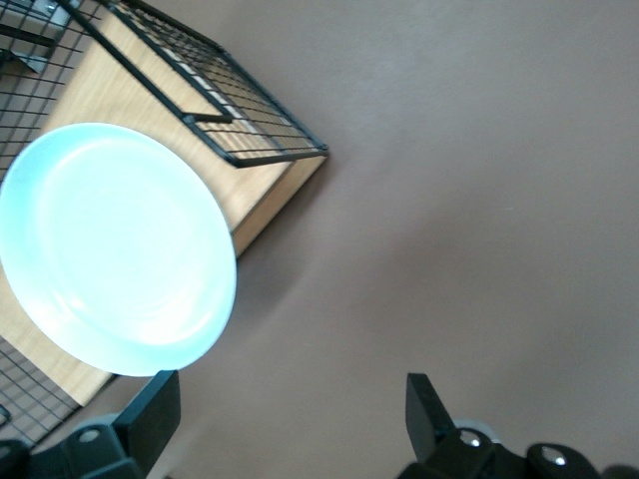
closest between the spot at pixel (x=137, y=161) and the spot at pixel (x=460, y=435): The spot at pixel (x=460, y=435)
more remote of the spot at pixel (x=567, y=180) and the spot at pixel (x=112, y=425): The spot at pixel (x=567, y=180)
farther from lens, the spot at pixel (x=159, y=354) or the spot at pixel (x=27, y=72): The spot at pixel (x=27, y=72)
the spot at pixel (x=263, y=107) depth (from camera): 34.4 centimeters
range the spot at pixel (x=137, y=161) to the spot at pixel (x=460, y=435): 25.9 centimeters
